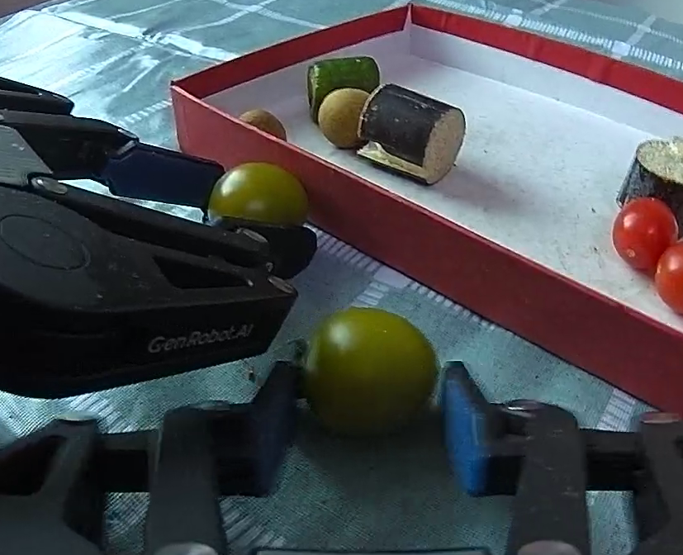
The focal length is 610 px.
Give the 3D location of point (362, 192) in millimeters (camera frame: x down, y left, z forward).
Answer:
(-28, -7, 202)

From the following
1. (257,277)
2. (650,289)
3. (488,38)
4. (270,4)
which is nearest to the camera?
(257,277)

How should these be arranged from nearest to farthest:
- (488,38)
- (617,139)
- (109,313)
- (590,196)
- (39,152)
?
(109,313)
(39,152)
(590,196)
(617,139)
(488,38)

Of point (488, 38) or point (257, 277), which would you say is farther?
point (488, 38)

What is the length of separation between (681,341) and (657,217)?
7.7 cm

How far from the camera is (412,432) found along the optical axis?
0.542ft

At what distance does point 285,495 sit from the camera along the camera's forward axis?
15.1 cm

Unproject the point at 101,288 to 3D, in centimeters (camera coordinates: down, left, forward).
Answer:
(0.2, 4.1, 10.0)

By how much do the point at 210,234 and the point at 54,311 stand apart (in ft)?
0.206

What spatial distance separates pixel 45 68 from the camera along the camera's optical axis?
0.382 metres

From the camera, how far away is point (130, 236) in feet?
0.436

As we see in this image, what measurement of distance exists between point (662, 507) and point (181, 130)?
0.836 feet

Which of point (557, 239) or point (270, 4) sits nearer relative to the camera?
point (557, 239)

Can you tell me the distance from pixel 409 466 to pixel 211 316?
0.070 meters

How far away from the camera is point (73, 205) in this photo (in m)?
0.126

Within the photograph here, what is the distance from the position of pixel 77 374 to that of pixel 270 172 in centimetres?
12.8

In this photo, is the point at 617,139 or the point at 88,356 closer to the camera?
the point at 88,356

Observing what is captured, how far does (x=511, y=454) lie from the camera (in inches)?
3.64

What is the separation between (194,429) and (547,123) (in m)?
0.271

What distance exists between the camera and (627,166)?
0.898 ft

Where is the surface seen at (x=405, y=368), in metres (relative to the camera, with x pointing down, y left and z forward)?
(0.020, -0.014, 0.134)

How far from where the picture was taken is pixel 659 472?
0.232ft

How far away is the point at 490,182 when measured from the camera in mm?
260
